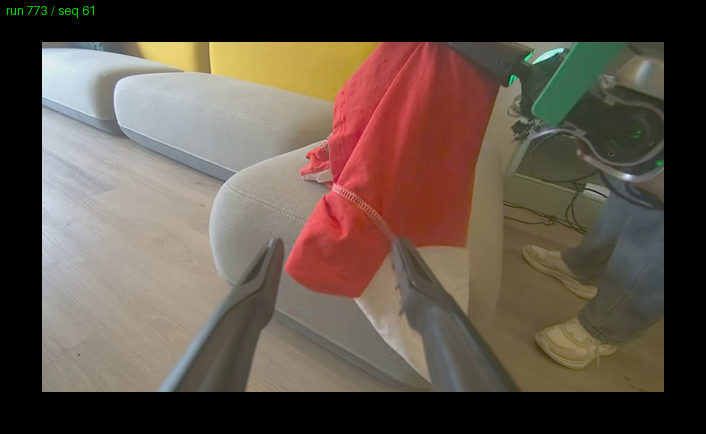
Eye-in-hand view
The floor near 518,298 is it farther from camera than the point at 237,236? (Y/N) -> Y
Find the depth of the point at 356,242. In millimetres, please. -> Roughly 194 mm.
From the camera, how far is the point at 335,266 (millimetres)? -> Somewhere near 199 mm.
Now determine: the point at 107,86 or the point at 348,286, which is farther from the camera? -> It would be the point at 107,86.
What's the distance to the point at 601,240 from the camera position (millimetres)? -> 913 mm or so.
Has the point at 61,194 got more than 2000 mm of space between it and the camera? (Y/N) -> N
